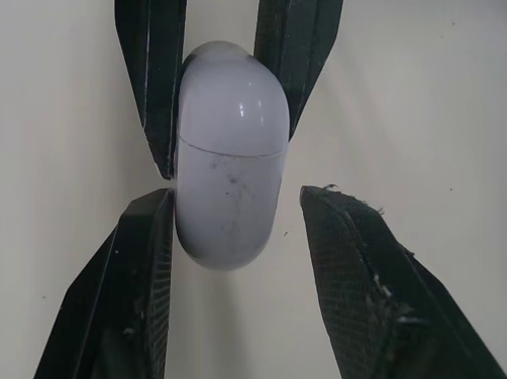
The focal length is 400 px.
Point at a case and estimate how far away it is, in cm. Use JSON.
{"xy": [227, 167], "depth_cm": 7.5}
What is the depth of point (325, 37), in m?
0.088
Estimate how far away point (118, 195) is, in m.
0.194
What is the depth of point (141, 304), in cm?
6.1
